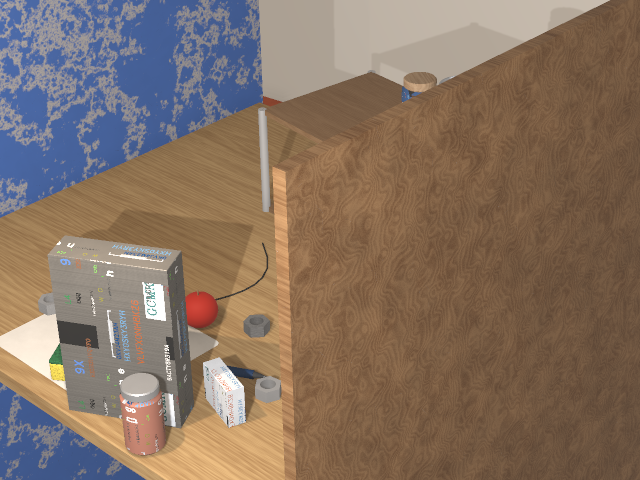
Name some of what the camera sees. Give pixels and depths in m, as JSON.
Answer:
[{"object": "nut", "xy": [268, 389], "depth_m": 2.065}, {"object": "jar", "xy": [142, 414], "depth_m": 1.920}]

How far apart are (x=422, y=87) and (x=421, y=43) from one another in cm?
259.3

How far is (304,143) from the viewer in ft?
9.370

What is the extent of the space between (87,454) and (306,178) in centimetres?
170.7

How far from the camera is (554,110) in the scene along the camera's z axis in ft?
6.025

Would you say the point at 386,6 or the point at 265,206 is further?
the point at 386,6

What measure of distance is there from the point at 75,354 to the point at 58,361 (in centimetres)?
11.9

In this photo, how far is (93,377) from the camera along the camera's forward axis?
2014 mm

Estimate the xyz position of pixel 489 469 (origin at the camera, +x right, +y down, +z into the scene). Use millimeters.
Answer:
(262, 355, 2058)

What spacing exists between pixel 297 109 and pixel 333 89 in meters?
0.112

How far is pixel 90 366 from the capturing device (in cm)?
200.5

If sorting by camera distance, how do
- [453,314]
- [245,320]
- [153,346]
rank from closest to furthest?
[453,314]
[153,346]
[245,320]

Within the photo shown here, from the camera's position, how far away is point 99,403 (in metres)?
2.038

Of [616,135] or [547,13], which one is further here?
[547,13]

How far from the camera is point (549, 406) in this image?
214.2cm

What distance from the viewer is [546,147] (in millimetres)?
1854

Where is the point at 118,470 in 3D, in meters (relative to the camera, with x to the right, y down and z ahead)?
(-0.471, 0.538, 3.110)

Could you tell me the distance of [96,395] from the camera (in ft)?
6.664
